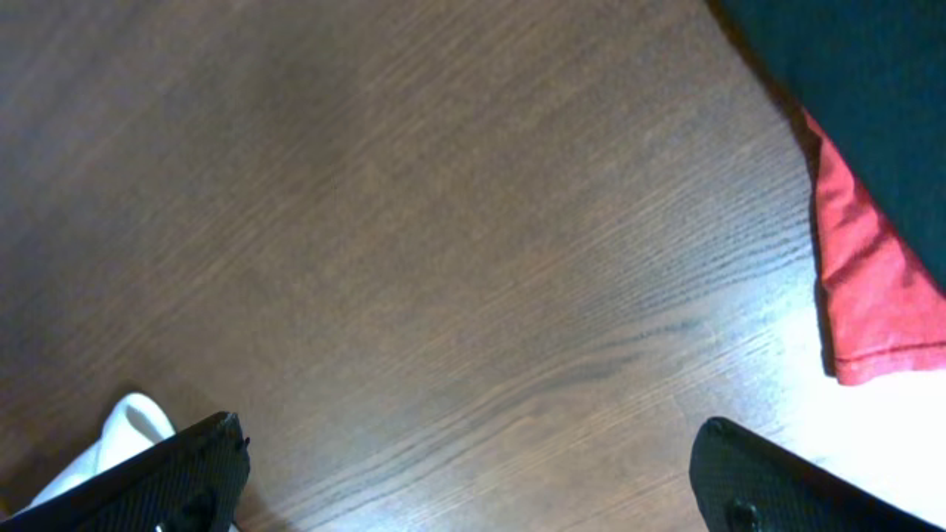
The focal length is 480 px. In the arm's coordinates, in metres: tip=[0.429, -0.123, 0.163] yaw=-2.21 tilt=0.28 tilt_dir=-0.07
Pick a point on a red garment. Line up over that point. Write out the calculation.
Red garment: at (884, 297)
Spot straight below the gripper: (518, 270)
Gap right in the image ≈ 0.174 m
Gap up in the image ≈ -0.005 m
Image right, in the arm's axes = (cos(yaw), sin(yaw)) = (cos(-2.21), sin(-2.21)) = (-0.597, -0.803)
Image up, in the arm's axes = (-sin(yaw), cos(yaw)) = (0.803, -0.597)
Move = gap right × image right + gap up × image up = 0.174 × (-0.597, -0.803) + (-0.005) × (0.803, -0.597) = (-0.108, -0.137) m
New position = tip + move = (0.429, -0.123) + (-0.108, -0.137) = (0.321, -0.260) m
Distance to move = √((-0.108)² + (-0.137)²) = 0.174 m
Lined up to begin with (within 0.02 m)? 0.174 ≥ 0.02, so no
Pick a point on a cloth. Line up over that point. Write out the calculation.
Cloth: at (852, 52)
Spot straight below the gripper: (518, 270)
Gap right in the image ≈ 0.140 m
Gap up in the image ≈ 0.103 m
Image right, in the arm's axes = (cos(yaw), sin(yaw)) = (cos(-2.21), sin(-2.21)) = (-0.597, -0.803)
Image up, in the arm's axes = (-sin(yaw), cos(yaw)) = (0.803, -0.597)
Move = gap right × image right + gap up × image up = 0.140 × (-0.597, -0.803) + 0.103 × (0.803, -0.597) = (-0.001, -0.174) m
New position = tip + move = (0.429, -0.123) + (-0.001, -0.174) = (0.428, -0.297) m
Distance to move = √((-0.001)² + (-0.174)²) = 0.174 m
Lined up to begin with (within 0.02 m)? 0.174 ≥ 0.02, so no
